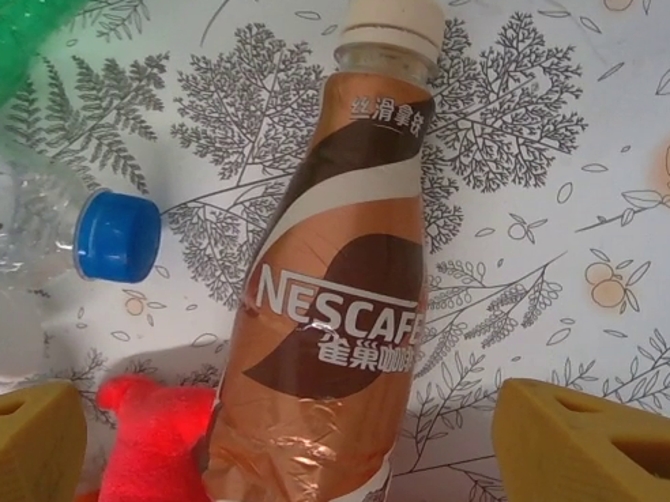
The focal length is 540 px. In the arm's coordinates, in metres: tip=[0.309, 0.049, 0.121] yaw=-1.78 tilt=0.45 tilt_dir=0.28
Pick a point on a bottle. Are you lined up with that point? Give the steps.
Bottle: at (313, 393)
Going straight down, the gripper lands at: (330, 328)
Gap right in the picture ≈ -0.004 m
Gap up in the picture ≈ -0.017 m
Picture right, in the arm's axes = (cos(yaw), sin(yaw)) = (cos(-1.78), sin(-1.78)) = (-0.208, -0.978)
Picture up, in the arm's axes = (-sin(yaw), cos(yaw)) = (0.978, -0.208)
Move = gap right · picture right + gap up · picture up = -0.004 · (-0.208, -0.978) + (-0.017) · (0.978, -0.208) = (-0.016, 0.007) m
Goal = tip + move = (0.309, 0.049) + (-0.016, 0.007) = (0.293, 0.056) m
Length of the move = √((-0.016)² + 0.007²) = 0.017 m
Lined up (within 0.02 m)? 0.017 < 0.02, so yes
